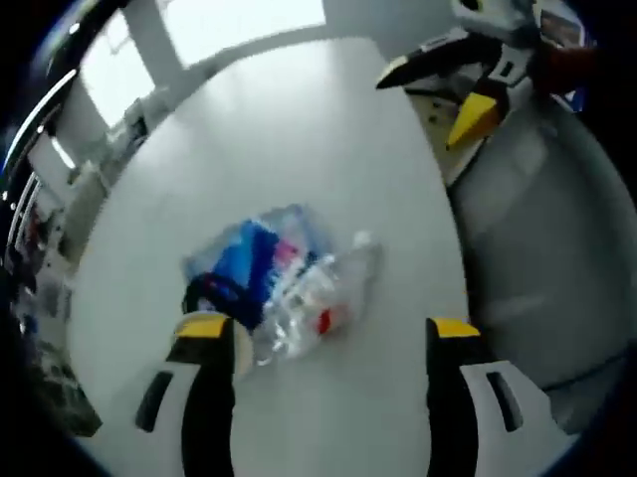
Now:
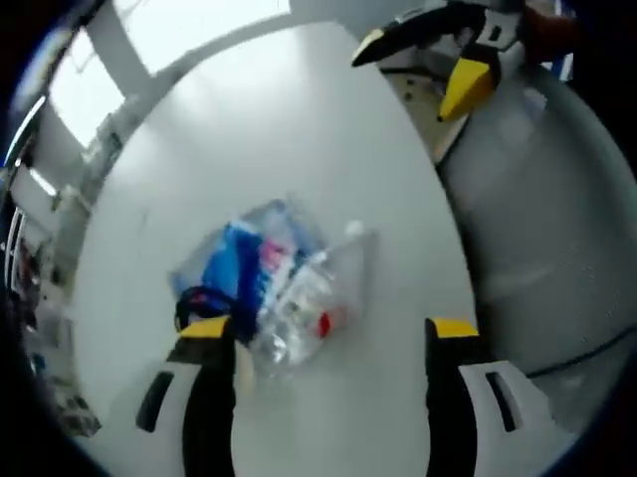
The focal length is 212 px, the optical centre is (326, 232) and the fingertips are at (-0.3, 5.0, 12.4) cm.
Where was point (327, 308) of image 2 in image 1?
[329, 305]
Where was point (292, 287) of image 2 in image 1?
[299, 284]
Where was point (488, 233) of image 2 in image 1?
[493, 257]
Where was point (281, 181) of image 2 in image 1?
[298, 187]
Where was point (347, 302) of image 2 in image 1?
[348, 301]
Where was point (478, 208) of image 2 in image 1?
[485, 233]
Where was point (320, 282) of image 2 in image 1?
[326, 281]
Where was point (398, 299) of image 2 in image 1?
[396, 306]
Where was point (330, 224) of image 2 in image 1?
[341, 231]
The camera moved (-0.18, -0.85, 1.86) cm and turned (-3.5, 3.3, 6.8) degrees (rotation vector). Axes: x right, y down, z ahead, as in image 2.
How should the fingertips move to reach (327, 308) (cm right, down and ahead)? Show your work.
Match in image 1: (329, 305)
Lens distortion: small
Without the rotation = (329, 305) rotated by (3.5, -3.3, -6.8) degrees = (325, 291)
Shift in y = 291 - 308 = -17 px
Pixels from centre = 291 - 232 = 59 px
Depth = (focal length * move down - pixels from centre * move ahead) / shift = (212 * (-0.85) - 59 * 1.86) / (-17) = (-180.2 - 109.74) / (-17) = -289.94 / (-17) = 17.1 cm
Right of the camera: about 0.1 cm
Down from the camera: about 6.4 cm
From the fingertips = (right, down, depth) - fingertips = (0.1, 6.4, 17.1) - (-0.3, 5.0, 12.4) = (0.4, 1.4, 4.7) cm
Between the fingers? no
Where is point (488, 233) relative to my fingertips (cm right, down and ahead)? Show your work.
Match in image 1: (493, 257)
Lens distortion: too large to triangulate
Estimated depth: about 19.8 cm
Right of the camera: about 19.2 cm
Down from the camera: about 0.1 cm
From the fingertips = (right, down, depth) - fingertips = (19.2, 0.1, 19.8) - (-0.3, 5.0, 12.4) = (19.5, -4.9, 7.4) cm
Between the fingers? no
